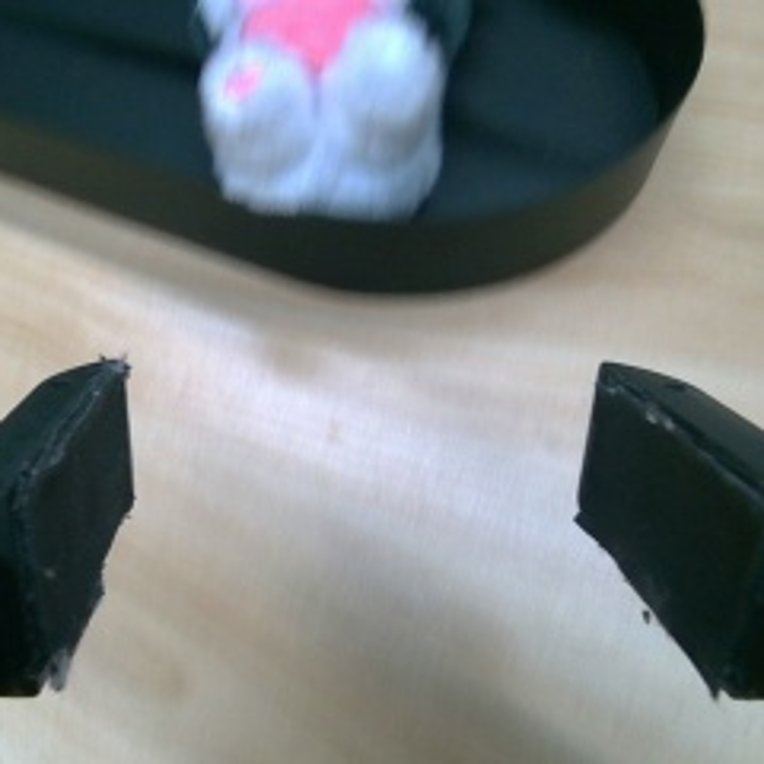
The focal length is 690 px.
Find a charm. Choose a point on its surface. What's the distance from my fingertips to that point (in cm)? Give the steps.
Where the fingertips would meet: at (355, 434), depth ≈ 11.2 cm
Charm: at (319, 109), depth ≈ 14.6 cm
Forward = object depth − fingertip depth = 14.6 − 11.2 = 3.4 cm
Right of the fingertips ≈ -0.5 cm
Down from the fingertips ≈ -6.6 cm
Total distance = √(forward² + right² + down²) = √(3.4² + (-0.5)² + (-6.6)²) = 7.4 cm
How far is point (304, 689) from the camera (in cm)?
13.0
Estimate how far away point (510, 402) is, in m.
0.156
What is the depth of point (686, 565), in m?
0.079
